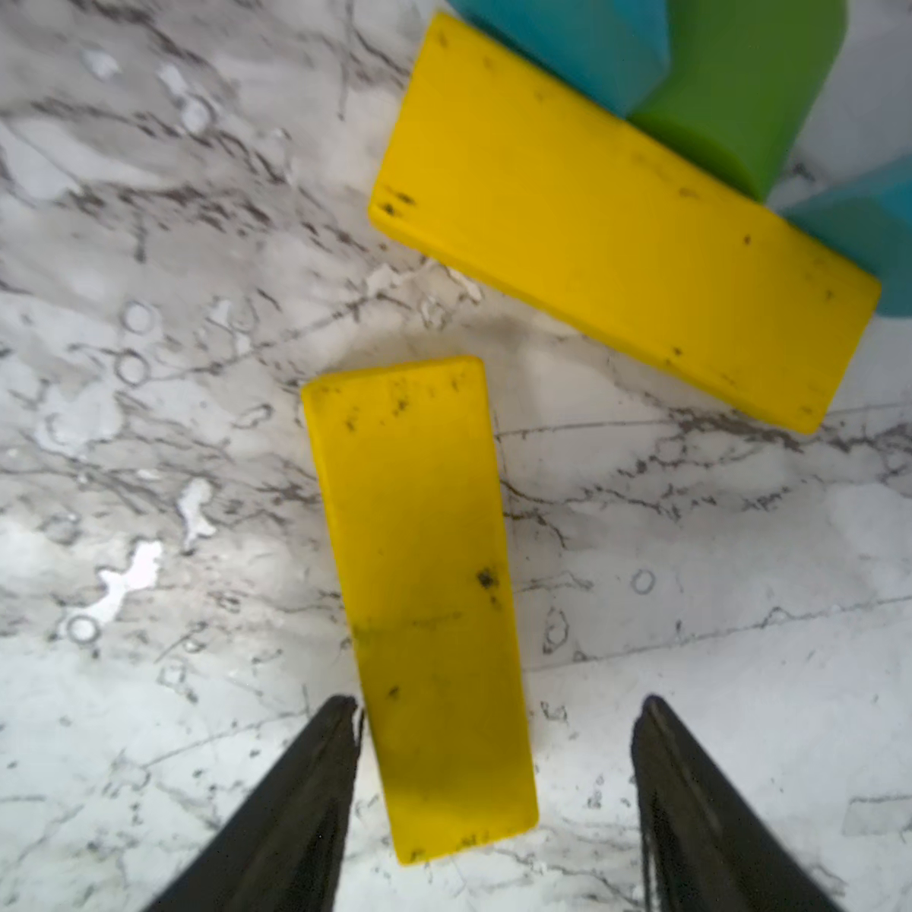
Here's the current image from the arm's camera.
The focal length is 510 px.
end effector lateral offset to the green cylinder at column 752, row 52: 3.9cm to the right
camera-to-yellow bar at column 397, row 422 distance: 8.3cm
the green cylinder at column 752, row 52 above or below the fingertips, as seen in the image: above
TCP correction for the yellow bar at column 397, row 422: 1.7cm to the left; 5.4cm up
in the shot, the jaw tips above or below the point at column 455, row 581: below
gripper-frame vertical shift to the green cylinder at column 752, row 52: 10.4cm up
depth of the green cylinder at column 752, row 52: 8.1cm
